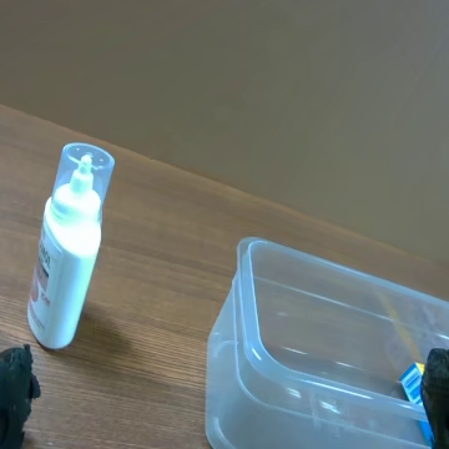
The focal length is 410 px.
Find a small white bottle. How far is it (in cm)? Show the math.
Position in the image: (70, 241)
Edge pixels: (40, 241), (97, 251)
Apparent size = √((97 - 40)² + (251 - 241)²) = 58 px
Actual size ≈ 3.4 cm
Depth = focal length × actual size / apparent size = 410 × 3.4 / 58 = 24.0 cm
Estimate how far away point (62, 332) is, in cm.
27.4
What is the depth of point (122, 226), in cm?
43.6
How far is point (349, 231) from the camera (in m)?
0.680
